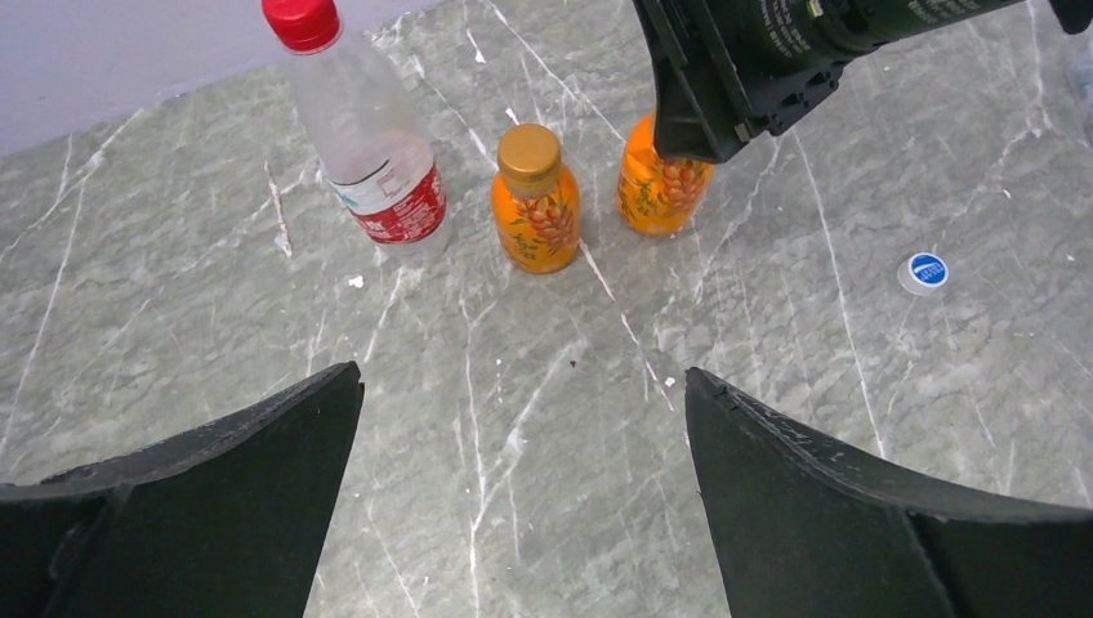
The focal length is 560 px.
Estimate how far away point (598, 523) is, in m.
0.377
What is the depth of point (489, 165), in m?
0.489
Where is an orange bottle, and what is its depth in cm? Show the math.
Location: (536, 196)
Opposite edges: (491, 198), (579, 198)
Size in pixels = 579 − 491 = 88 px
True size ≈ 6.0 cm
Distance = focal length × true size / size in pixels = 560 × 6.0 / 88 = 38.2 cm
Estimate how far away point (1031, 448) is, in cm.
38.2
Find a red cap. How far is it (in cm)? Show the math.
Location: (302, 32)
Opposite edges: (271, 26), (339, 26)
Size in pixels = 339 − 271 = 68 px
True size ≈ 3.1 cm
Distance = focal length × true size / size in pixels = 560 × 3.1 / 68 = 25.5 cm
